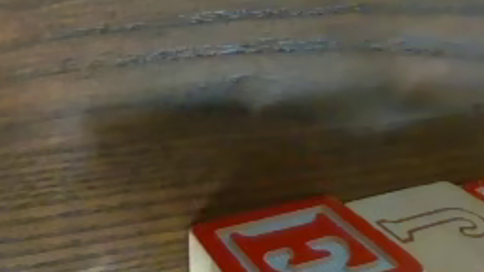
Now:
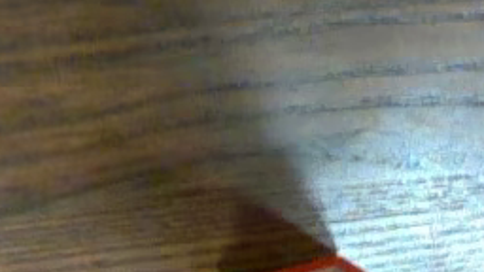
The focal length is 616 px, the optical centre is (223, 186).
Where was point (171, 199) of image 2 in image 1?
[34, 156]
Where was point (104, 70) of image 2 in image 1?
out of view
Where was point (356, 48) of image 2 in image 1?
out of view
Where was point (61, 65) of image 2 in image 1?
out of view
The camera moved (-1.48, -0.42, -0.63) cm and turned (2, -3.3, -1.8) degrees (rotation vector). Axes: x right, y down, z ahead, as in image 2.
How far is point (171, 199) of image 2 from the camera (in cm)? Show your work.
Same point in image 1: (34, 156)
Lens distortion: small
Corrected for the turn = (34, 156) rotated by (-2, 3.3, 1.8) degrees = (73, 173)
Parallax in x = 73 - 171 = -98 px
Pixels from centre = 73 - 223 = -150 px
Depth = (focal length * move right - pixels from centre * move ahead) / parallax = (616 * (-1.48) - (-150) * (-0.63)) / (-98) = (-911.68 - 94.5) / (-98) = -1006.18 / (-98) = 10.3 cm
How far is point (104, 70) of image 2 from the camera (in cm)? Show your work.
Same point in image 1: out of view, so can't triangulate
Depth by eye ≈ 9.0 cm
